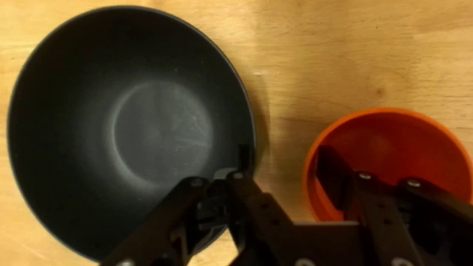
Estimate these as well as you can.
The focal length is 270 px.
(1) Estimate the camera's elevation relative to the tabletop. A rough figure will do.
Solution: 9 inches
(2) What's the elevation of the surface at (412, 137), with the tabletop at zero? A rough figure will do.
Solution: 1 inch
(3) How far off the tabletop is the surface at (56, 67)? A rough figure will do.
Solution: 2 inches
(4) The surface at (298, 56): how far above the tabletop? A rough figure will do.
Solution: 0 inches
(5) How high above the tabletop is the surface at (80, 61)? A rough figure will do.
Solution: 2 inches
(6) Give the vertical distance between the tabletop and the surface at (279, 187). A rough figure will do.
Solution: 0 inches
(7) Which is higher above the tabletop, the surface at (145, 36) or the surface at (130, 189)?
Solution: the surface at (145, 36)
